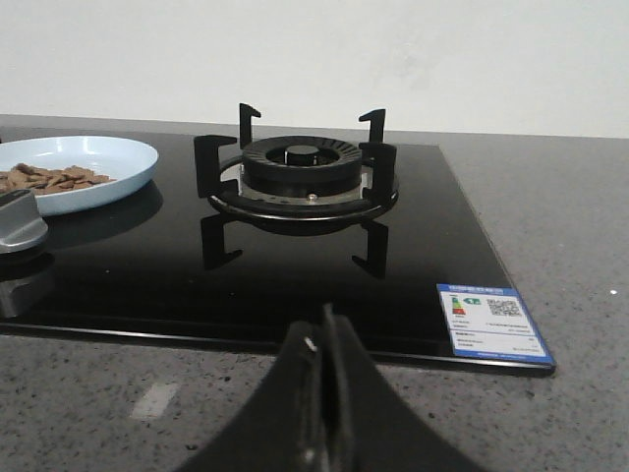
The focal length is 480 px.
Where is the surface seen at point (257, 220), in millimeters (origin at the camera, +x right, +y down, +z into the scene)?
(-41, -3, 372)

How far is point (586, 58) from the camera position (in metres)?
0.655

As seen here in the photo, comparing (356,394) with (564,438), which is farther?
(564,438)

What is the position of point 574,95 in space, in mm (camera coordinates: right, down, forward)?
(365, -179, 678)

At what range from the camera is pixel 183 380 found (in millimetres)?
222

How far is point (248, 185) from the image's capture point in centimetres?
41.7

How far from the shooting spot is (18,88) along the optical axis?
28.77 inches

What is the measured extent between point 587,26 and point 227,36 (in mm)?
478

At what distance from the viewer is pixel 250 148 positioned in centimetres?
44.9

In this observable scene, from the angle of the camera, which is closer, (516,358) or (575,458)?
(575,458)

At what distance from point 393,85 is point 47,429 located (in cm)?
60.9

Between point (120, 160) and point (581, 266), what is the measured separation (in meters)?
0.417

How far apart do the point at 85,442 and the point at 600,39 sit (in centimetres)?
72.8

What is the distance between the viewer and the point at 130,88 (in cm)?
71.9

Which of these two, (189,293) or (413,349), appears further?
(189,293)

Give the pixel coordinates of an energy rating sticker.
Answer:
(491, 319)

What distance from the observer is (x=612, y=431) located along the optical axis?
0.201 m

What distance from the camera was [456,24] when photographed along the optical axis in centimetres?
64.6
